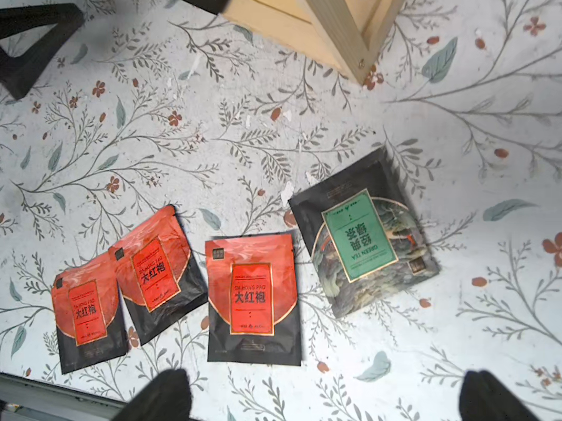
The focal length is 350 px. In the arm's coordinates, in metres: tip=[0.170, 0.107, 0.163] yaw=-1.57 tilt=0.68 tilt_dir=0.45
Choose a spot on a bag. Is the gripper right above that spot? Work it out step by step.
Bag: at (366, 242)
Going straight down, the gripper lands at: (406, 299)
Error right in the picture ≈ -0.026 m
Error up in the picture ≈ 0.035 m
Picture right, in the arm's axes = (cos(yaw), sin(yaw)) = (cos(-1.57), sin(-1.57)) = (0.001, -1.000)
Picture up, in the arm's axes = (-sin(yaw), cos(yaw)) = (1.000, 0.001)
Move = error right × picture right + error up × picture up = -0.026 × (0.001, -1.000) + 0.035 × (1.000, 0.001) = (0.035, 0.026) m
New position = tip + move = (0.170, 0.107) + (0.035, 0.026) = (0.205, 0.133) m
Distance to move = √(0.035² + 0.026²) = 0.044 m
Lined up (within 0.02 m)? 0.044 ≥ 0.02, so no
